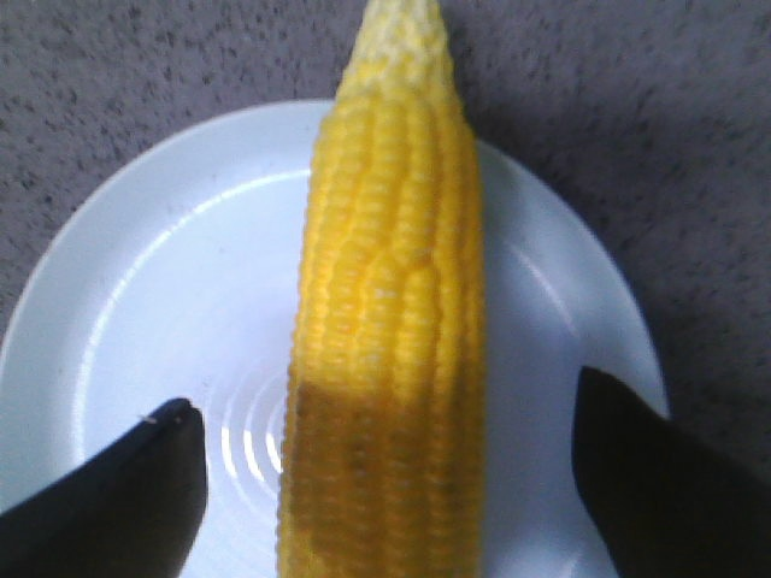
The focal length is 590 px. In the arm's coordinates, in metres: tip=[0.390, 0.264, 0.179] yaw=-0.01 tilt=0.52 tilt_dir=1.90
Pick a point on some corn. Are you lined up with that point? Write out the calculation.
Corn: pixel (381, 478)
Going straight down, the gripper lands at: (399, 436)
Error right in the image ≈ -0.004 m
Error up in the image ≈ -0.008 m
Image right, in the arm's axes = (cos(yaw), sin(yaw)) = (cos(-0.01), sin(-0.01)) = (1.000, -0.010)
Image up, in the arm's axes = (-sin(yaw), cos(yaw)) = (0.010, 1.000)
Move = error right × image right + error up × image up = -0.004 × (1.000, -0.010) + (-0.008) × (0.010, 1.000) = (-0.004, -0.008) m
New position = tip + move = (0.390, 0.264) + (-0.004, -0.008) = (0.386, 0.256) m
Distance to move = √((-0.004)² + (-0.008)²) = 0.009 m
Lined up (within 0.02 m)? 0.009 < 0.02, so yes
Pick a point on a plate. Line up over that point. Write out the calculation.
Plate: pixel (159, 298)
Going straight down, the gripper lands at: (399, 436)
Error right in the image ≈ -0.081 m
Error up in the image ≈ 0.035 m
Image right, in the arm's axes = (cos(yaw), sin(yaw)) = (cos(-0.01), sin(-0.01)) = (1.000, -0.010)
Image up, in the arm's axes = (-sin(yaw), cos(yaw)) = (0.010, 1.000)
Move = error right × image right + error up × image up = -0.081 × (1.000, -0.010) + 0.035 × (0.010, 1.000) = (-0.081, 0.036) m
New position = tip + move = (0.390, 0.264) + (-0.081, 0.036) = (0.309, 0.300) m
Distance to move = √((-0.081)² + 0.036²) = 0.089 m
Lined up before moving (within 0.02 m)? 0.089 ≥ 0.02, so no
